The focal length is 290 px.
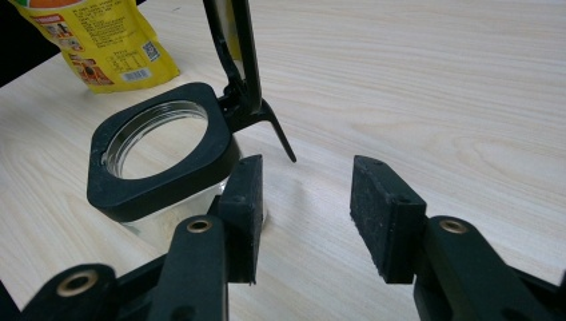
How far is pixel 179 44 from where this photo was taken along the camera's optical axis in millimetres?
400

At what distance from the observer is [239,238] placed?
75 millimetres

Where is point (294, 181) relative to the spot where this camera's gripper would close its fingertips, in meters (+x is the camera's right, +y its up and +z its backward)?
(0.000, -0.009, -0.105)

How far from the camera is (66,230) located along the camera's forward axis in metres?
0.230

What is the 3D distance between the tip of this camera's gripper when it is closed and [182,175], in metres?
0.056

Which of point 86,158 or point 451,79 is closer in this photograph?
point 451,79

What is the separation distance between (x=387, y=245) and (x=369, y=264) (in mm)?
103

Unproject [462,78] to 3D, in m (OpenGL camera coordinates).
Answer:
(0.157, 0.072, -0.252)

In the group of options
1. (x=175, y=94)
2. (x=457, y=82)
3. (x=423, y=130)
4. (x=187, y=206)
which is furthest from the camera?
(x=457, y=82)

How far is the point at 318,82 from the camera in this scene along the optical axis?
286 mm

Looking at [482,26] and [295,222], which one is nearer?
[295,222]

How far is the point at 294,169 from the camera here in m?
0.224

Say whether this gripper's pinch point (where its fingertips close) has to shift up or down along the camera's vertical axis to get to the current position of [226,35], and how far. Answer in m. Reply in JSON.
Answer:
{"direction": "up", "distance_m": 0.066}

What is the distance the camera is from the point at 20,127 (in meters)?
0.343

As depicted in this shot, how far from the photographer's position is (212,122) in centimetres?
14.9

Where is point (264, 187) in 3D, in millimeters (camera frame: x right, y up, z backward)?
(-13, -21, -218)

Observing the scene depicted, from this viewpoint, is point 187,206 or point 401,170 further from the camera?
point 401,170

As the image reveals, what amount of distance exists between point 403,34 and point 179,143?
259 mm

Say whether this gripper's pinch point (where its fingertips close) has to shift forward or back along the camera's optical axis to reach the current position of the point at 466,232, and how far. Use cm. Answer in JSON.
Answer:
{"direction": "back", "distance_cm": 4.6}

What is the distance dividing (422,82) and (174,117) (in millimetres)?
212

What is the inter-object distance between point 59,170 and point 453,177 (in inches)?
13.43

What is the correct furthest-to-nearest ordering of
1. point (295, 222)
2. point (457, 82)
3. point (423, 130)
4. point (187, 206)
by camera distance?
point (457, 82) > point (423, 130) > point (295, 222) > point (187, 206)

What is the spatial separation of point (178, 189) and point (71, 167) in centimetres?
21.3

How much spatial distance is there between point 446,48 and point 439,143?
0.126 metres

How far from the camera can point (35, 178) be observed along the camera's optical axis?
278 mm

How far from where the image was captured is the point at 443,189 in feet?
0.622

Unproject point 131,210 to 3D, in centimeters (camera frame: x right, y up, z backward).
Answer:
(-6.8, -2.3, -13.0)
